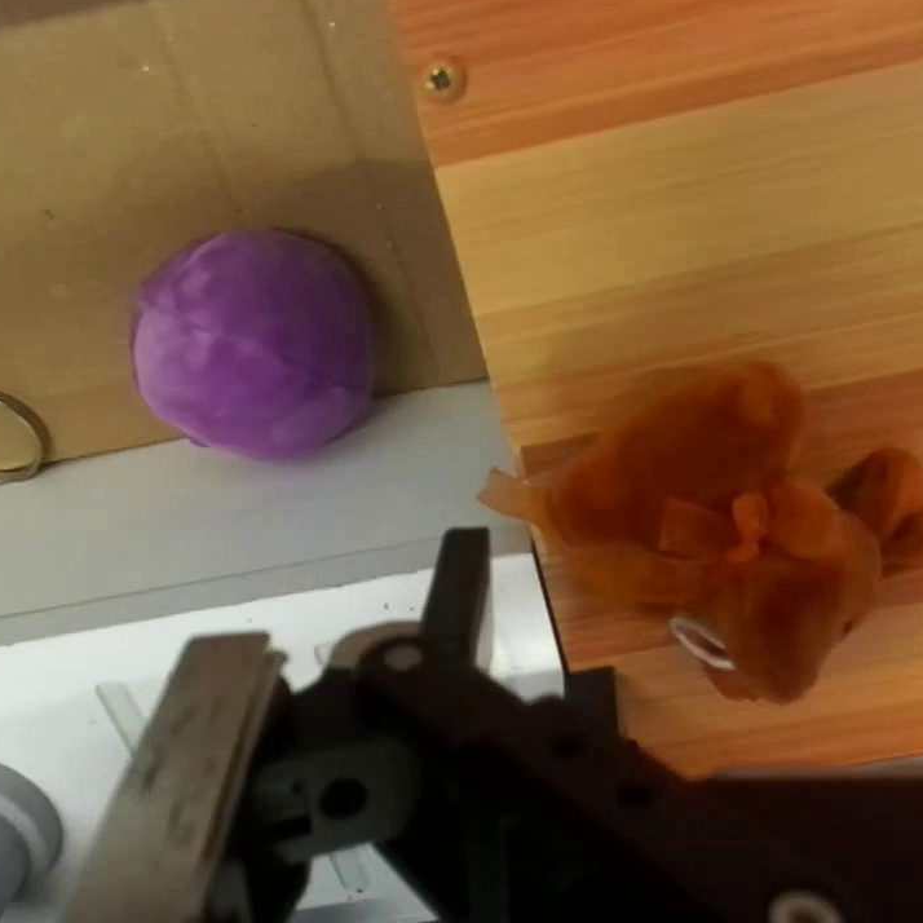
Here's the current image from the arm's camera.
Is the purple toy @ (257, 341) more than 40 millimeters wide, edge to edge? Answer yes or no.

Yes.

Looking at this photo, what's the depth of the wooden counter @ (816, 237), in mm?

184

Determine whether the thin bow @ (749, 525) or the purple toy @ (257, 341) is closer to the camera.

thin bow

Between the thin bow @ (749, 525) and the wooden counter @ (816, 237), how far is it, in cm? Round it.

6

